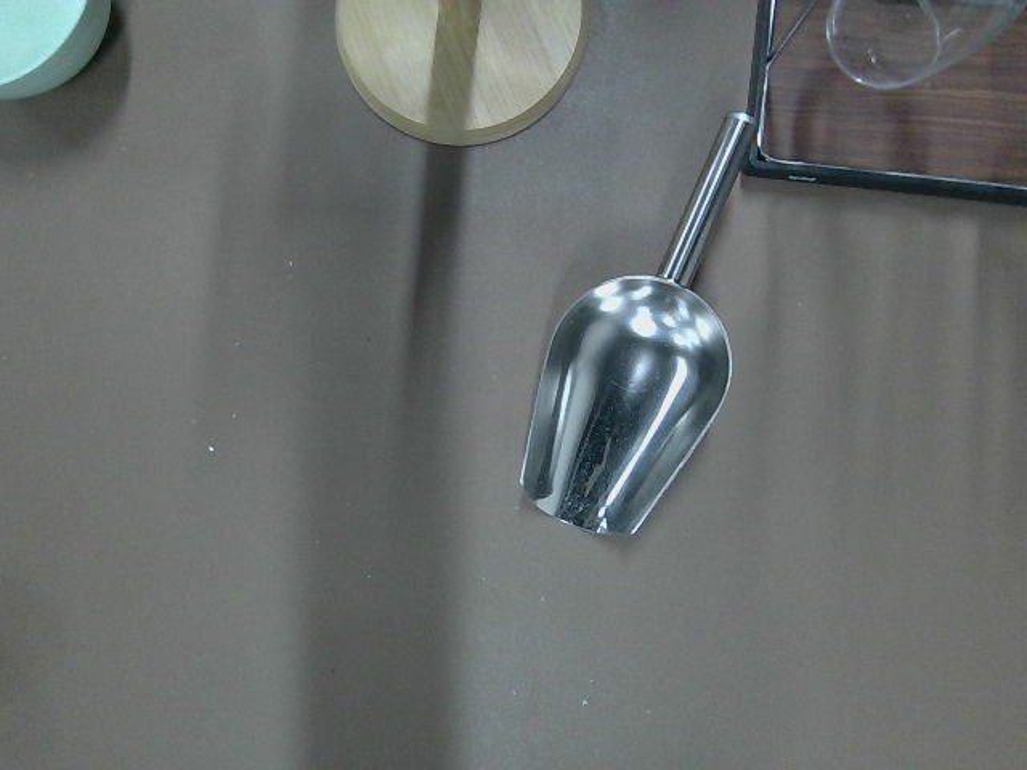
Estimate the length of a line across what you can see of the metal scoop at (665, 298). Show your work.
Real size ≈ 24.9 cm
Edges: (575, 524), (740, 113)
Size in pixels = √((740 − 575)² + (524 − 113)²) = 443 px
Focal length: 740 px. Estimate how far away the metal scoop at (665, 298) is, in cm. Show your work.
Distance = focal length × real size / size in pixels = 740 × 24.9 / 443 = 41.6 cm
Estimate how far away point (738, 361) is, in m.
0.433
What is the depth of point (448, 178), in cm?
44.2
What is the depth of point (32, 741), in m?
0.434
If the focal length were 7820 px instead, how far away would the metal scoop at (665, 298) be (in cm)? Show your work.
Distance = focal length × real size / size in pixels = 7820 × 24.9 / 443 = 439.5 cm
